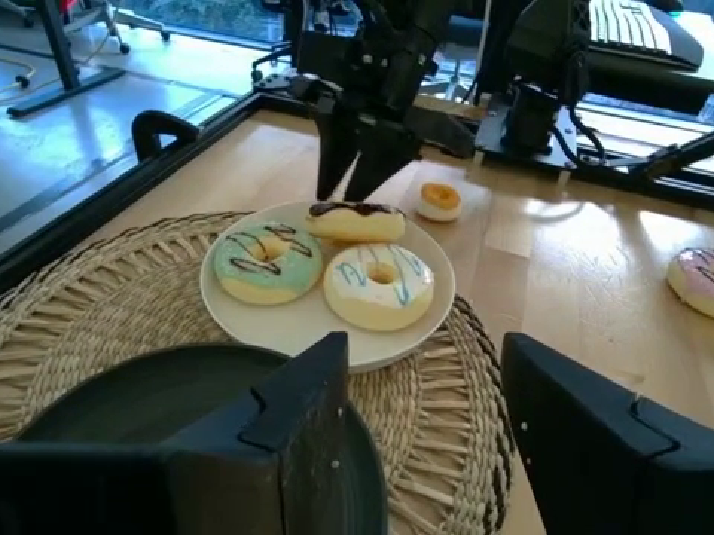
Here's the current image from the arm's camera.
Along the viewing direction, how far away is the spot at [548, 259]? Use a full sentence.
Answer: The spot at [548, 259] has a depth from the camera of 45.8 cm.
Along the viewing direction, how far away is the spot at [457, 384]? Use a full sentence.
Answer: The spot at [457, 384] has a depth from the camera of 33.3 cm.
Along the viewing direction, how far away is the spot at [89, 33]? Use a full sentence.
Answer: The spot at [89, 33] has a depth from the camera of 375.5 cm.
